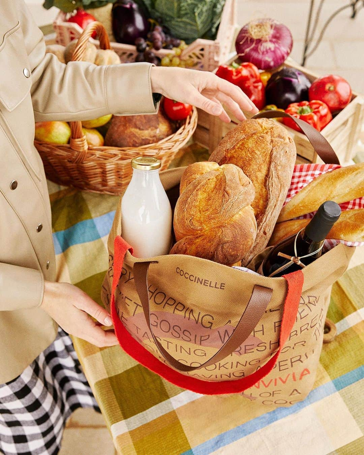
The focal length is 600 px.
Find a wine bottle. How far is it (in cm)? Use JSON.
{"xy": [301, 243], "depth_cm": 103.7}
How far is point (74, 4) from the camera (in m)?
1.740
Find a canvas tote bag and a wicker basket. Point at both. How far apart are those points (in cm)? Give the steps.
Canvas tote bag: pixel (222, 313), depth ~ 95.3 cm
Wicker basket: pixel (103, 158), depth ~ 135.2 cm
Difference across the image ~ 37.5 cm
Depth difference = 135.2 - 95.3 = 39.9 cm
Straight-line distance = sqrt(difference across the image**2 + depth difference**2) = sqrt(37.5**2 + 39.9**2) = 54.8 cm
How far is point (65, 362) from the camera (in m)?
1.480
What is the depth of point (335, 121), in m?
1.419
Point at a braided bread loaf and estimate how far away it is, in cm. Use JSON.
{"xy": [214, 213], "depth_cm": 99.9}
